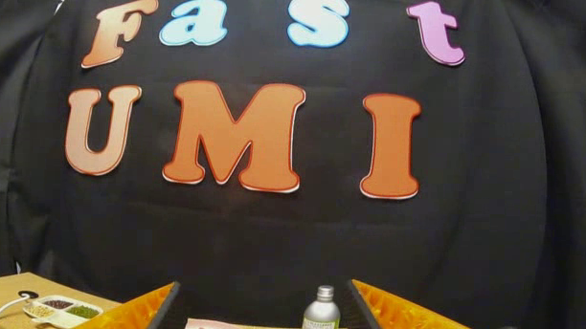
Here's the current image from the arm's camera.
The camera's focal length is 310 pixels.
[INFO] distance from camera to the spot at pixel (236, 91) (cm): 81.2
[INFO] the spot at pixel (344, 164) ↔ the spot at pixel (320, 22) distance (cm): 48.5
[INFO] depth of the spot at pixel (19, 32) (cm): 79.3
